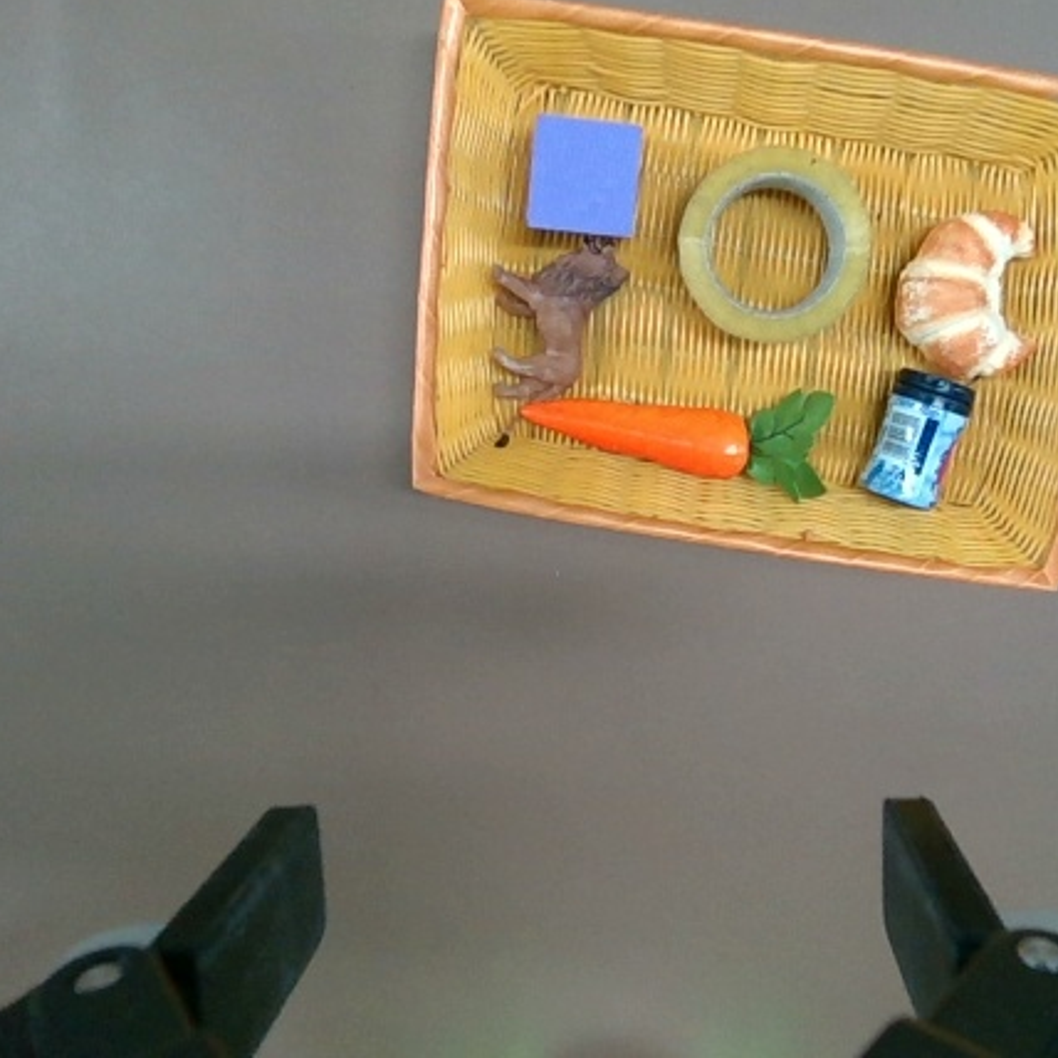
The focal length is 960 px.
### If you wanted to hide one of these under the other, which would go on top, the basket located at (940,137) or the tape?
the basket

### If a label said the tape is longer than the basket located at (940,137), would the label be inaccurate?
yes

